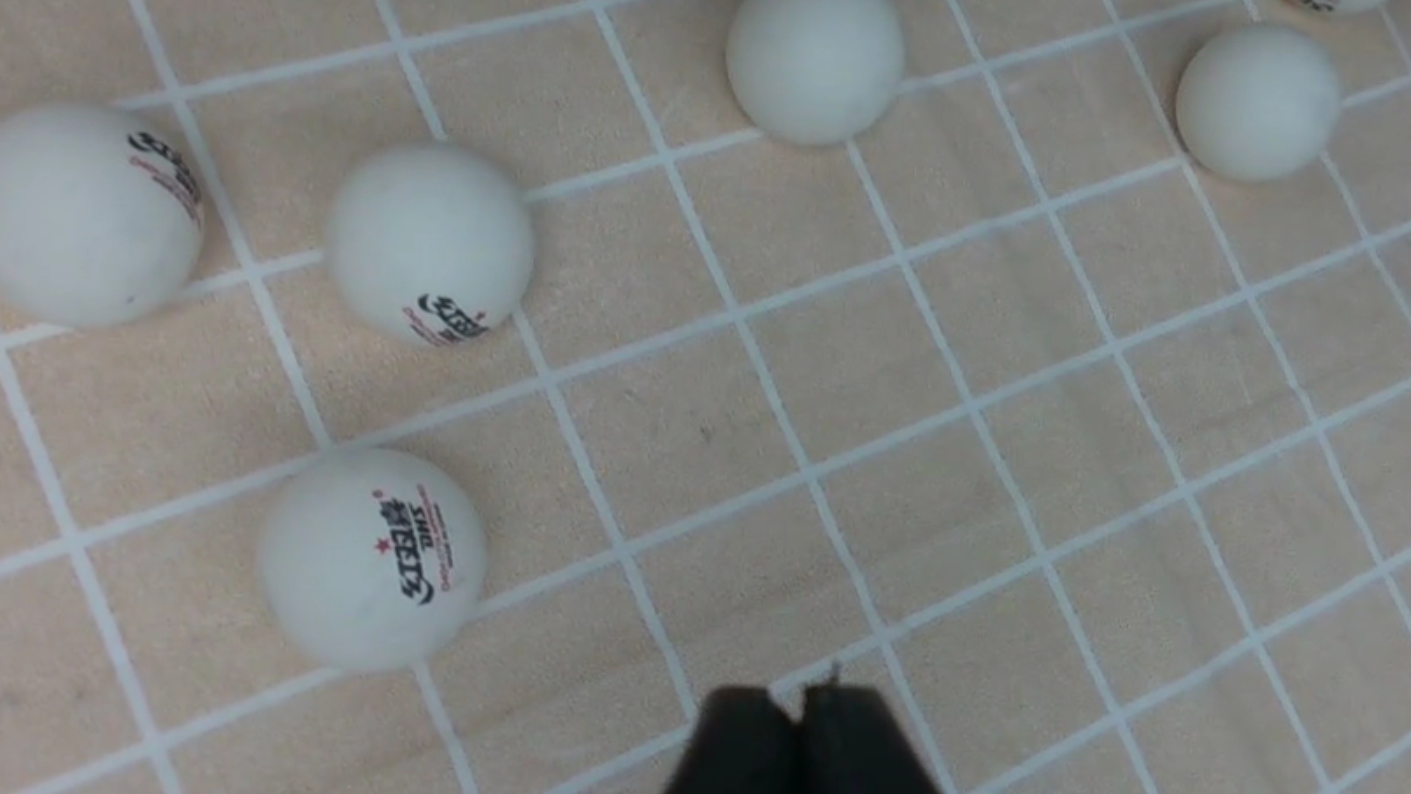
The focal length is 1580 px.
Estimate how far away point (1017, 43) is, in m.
0.417
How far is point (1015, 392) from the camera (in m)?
0.386
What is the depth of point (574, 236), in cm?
34.9
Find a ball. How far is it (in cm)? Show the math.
Pixel: (76, 195)
Opposite edges: (78, 104), (78, 325)
Size in pixels = 325 − 104 = 221 px
Real size ≈ 3.9 cm
Depth = focal length × real size / size in pixels = 1580 × 3.9 / 221 = 27.9 cm
